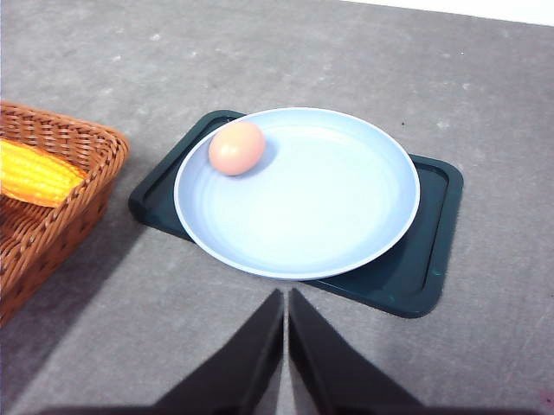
How far does the point at <411, 130> lie from the point of view of this shot? No need to be exact. Use a full sentence. The distance from the camera to the point at <411, 130> is 41 cm.
How far does the point at <151, 111> lie from the point of view of this shot? No need to be exact. Use a full sentence. The distance from the camera to the point at <151, 111> is 45 cm.
How far does the point at <55, 53> lie from the point of view of this shot? No need to be exact. Use a full sentence. The distance from the camera to the point at <55, 53> is 55 cm.
How far does the point at <528, 326> lie from the point of view of this shot? No need to be exact. Use a full sentence. The distance from the camera to the point at <528, 326> is 27 cm.
How far does the point at <310, 167> lie from the point of view of this shot? No need to be exact. Use a full sentence. The distance from the camera to the point at <310, 167> is 36 cm.
How far does the point at <343, 299> lie from the point of view of this shot? No need to be exact. Use a full sentence. The distance from the camera to the point at <343, 299> is 29 cm.
